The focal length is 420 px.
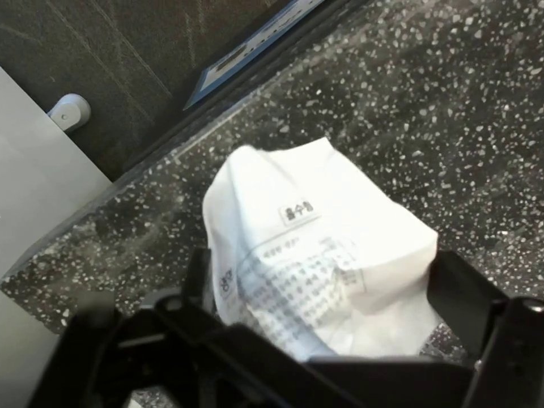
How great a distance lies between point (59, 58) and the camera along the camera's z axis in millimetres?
931

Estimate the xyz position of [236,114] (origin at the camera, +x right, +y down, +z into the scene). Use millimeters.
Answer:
(-15, -37, 171)

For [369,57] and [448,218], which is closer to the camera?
[369,57]

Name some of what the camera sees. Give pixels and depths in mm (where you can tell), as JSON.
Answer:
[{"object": "end wad", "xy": [316, 243]}, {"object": "counter", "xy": [502, 130], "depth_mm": 183}]

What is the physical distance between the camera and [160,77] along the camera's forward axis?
3.190ft

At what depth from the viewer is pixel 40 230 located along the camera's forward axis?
0.707 metres

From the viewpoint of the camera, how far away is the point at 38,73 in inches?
37.05

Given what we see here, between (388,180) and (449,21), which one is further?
(388,180)

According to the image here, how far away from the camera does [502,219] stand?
0.202 metres

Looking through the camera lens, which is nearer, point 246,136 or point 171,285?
point 246,136

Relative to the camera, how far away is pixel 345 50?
0.164 m

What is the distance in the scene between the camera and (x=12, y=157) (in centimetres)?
75.8

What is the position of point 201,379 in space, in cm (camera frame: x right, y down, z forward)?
(-1.6, 4.0, 9.4)

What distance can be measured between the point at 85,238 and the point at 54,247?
0.054ft

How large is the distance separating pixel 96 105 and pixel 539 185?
991 millimetres

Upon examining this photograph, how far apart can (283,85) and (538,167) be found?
0.391 ft

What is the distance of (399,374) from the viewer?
93mm

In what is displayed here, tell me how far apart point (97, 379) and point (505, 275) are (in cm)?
20.3
